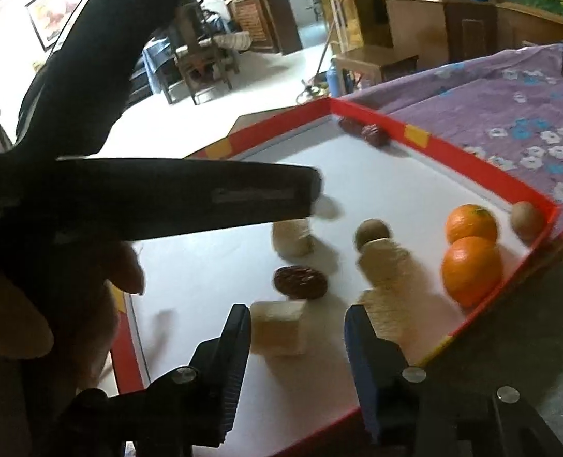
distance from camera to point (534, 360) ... 11.3 centimetres
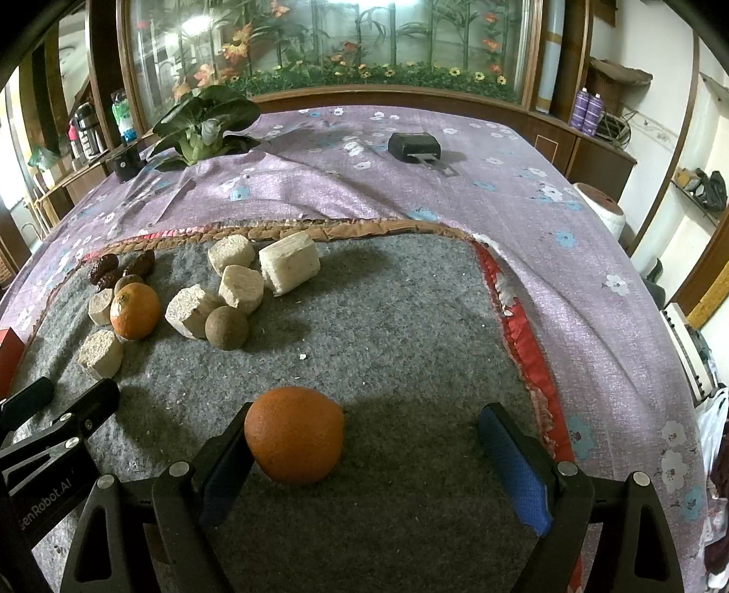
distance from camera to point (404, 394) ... 11.7 centimetres
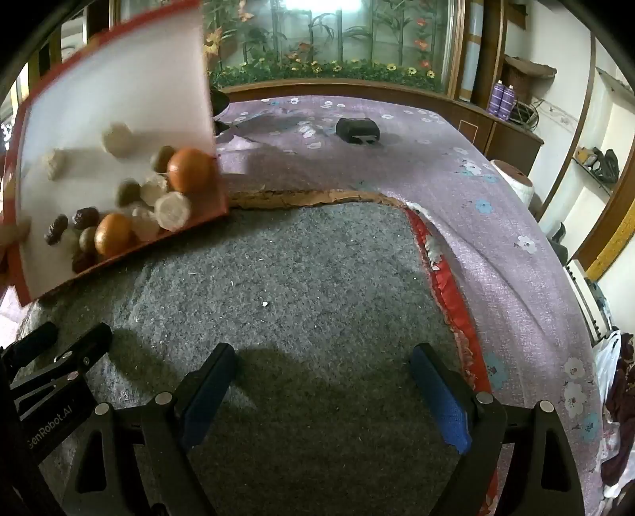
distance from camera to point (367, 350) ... 11.7 centimetres
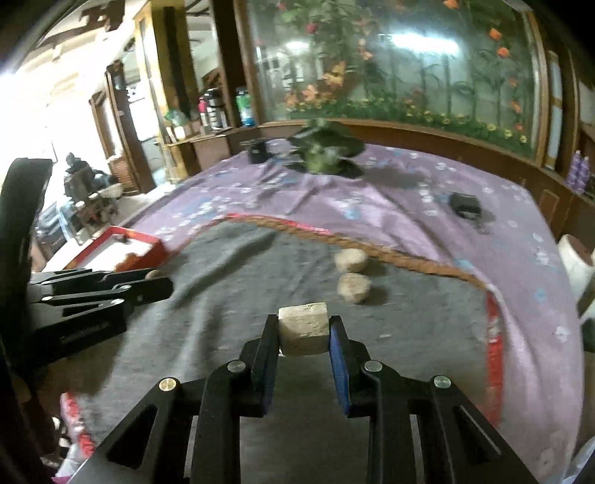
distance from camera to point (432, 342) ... 16.1 centimetres
